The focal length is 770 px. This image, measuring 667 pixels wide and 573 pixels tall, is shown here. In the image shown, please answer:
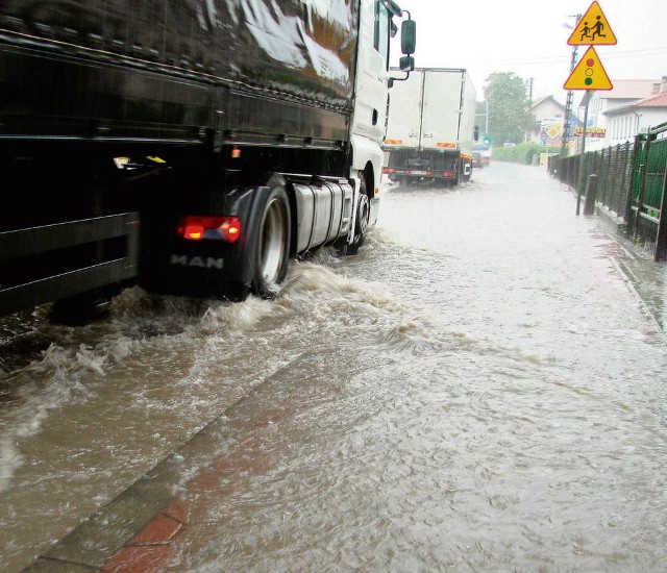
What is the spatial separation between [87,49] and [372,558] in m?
2.62

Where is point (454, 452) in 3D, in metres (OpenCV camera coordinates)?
(0.57, 0.78, 3.60)

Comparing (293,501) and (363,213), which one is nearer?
(293,501)

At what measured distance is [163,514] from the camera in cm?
290

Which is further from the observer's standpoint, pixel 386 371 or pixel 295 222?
pixel 295 222

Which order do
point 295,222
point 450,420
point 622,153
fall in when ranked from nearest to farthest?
point 450,420
point 295,222
point 622,153

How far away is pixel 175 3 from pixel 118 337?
2.26 meters

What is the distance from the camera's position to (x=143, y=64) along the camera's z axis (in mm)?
4164

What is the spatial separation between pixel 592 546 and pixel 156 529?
1.58 meters

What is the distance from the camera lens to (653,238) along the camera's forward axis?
11.1 metres

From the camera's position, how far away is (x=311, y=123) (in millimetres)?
7465

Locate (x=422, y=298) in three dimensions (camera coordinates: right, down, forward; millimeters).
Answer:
(828, 111, 7160)

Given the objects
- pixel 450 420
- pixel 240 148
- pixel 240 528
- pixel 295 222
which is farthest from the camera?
pixel 295 222

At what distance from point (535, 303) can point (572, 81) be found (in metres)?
9.73

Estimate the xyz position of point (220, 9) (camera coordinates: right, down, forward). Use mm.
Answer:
(-743, -1819, 5066)

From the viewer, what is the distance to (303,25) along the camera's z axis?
22.6ft

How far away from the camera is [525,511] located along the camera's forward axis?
3.03 metres

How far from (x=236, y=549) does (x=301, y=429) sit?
3.91 ft

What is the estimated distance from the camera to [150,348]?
513cm

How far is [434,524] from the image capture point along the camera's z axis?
2906 mm

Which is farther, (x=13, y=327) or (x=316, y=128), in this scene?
(x=316, y=128)

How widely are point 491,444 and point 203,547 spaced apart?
1.59 meters

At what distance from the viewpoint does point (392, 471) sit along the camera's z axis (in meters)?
3.38
